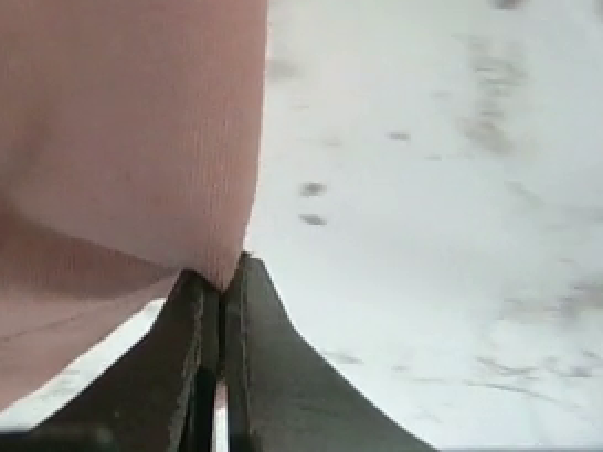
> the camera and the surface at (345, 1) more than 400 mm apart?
No.
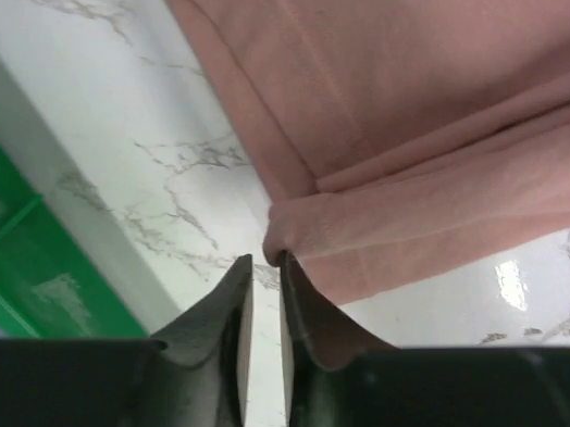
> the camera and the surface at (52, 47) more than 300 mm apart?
No.
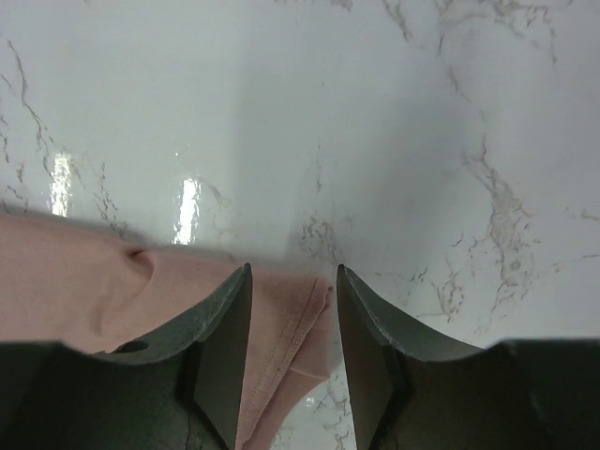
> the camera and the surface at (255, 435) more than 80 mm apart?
Yes.
